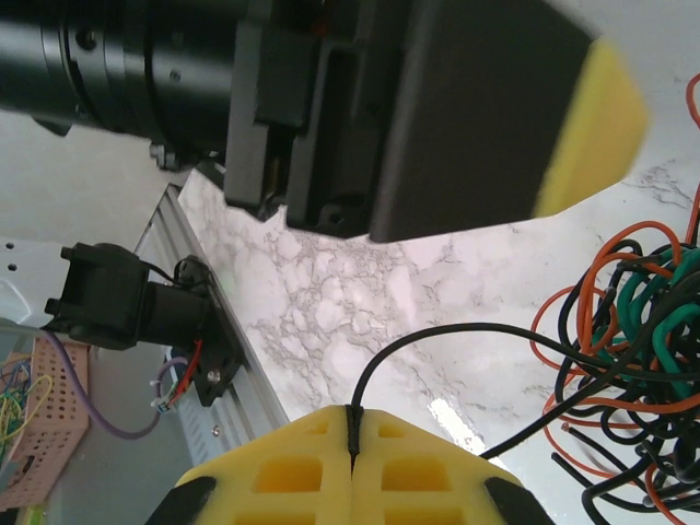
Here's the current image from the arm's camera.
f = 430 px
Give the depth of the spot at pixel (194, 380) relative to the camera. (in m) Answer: 0.44m
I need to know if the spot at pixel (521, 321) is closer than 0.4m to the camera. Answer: yes
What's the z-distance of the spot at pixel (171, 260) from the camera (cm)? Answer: 60cm
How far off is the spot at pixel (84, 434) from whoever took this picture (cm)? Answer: 66cm
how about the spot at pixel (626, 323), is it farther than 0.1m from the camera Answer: yes
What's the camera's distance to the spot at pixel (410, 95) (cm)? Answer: 8cm
